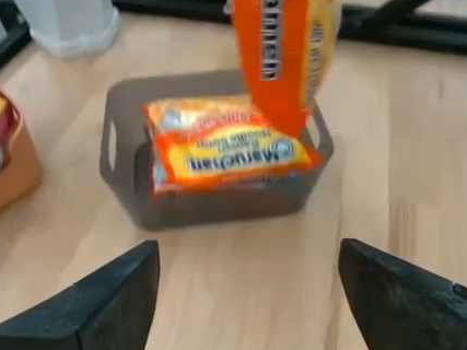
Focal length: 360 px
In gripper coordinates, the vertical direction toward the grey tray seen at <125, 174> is down.
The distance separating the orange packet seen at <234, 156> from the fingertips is 19.3 centimetres.
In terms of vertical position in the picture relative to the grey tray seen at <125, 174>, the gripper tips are further down.
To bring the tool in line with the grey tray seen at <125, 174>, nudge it left.
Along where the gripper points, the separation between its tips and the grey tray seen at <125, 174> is 22.4 centimetres.
